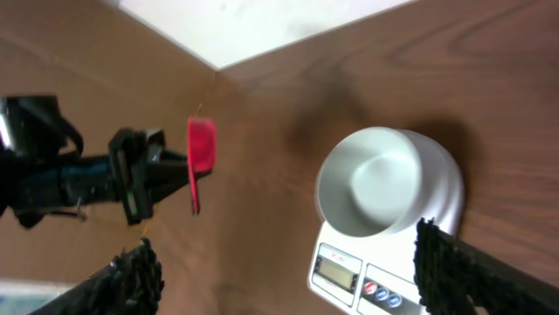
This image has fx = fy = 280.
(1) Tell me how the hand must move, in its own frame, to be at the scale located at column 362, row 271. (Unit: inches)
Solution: Using the gripper's own axes, the move from the fingertips to the scale located at column 362, row 271 is 4 inches to the right, 7 inches down and 7 inches forward.
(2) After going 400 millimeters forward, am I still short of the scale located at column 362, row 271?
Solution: No
